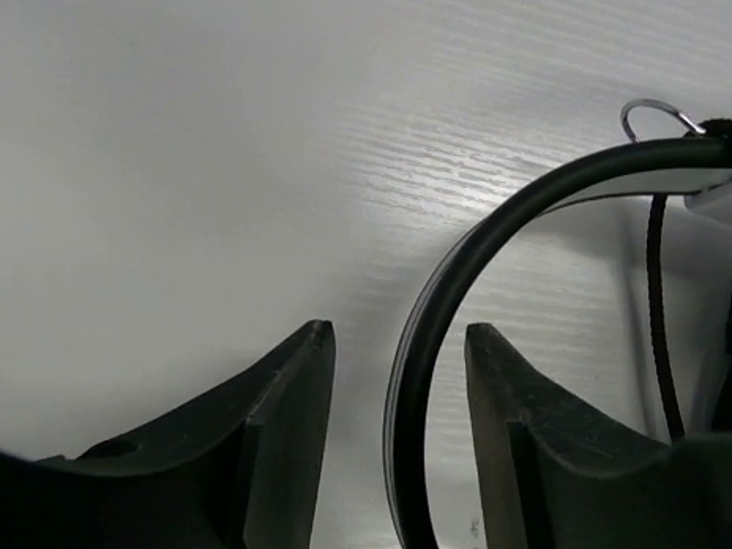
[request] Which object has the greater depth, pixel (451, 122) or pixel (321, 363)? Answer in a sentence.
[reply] From the camera's viewpoint, the farther of pixel (451, 122) and pixel (321, 363) is pixel (451, 122).
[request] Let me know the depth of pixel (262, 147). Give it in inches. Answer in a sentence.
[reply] The camera's distance to pixel (262, 147) comes out to 7.4 inches.
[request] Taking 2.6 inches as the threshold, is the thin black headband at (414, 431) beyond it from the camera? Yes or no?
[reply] yes
